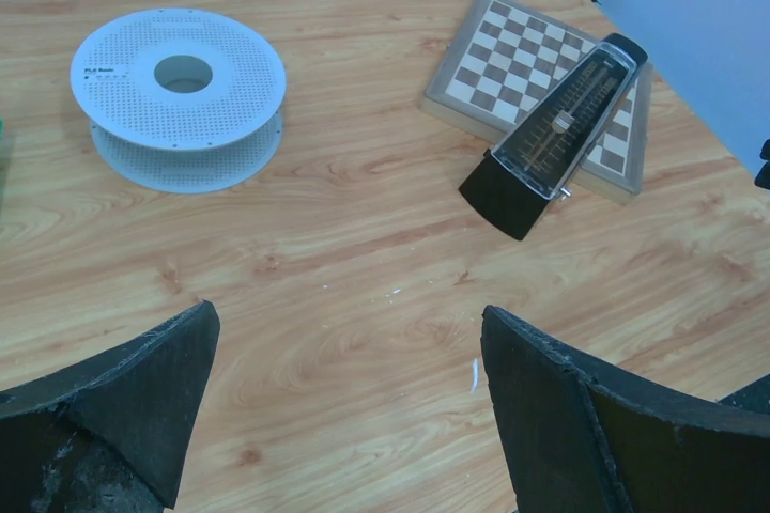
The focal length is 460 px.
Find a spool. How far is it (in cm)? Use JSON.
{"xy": [178, 75], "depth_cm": 47.0}
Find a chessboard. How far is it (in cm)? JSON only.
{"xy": [514, 50], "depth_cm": 64.0}
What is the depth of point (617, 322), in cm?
48.1
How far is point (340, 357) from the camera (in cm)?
40.8
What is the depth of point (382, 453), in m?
0.375
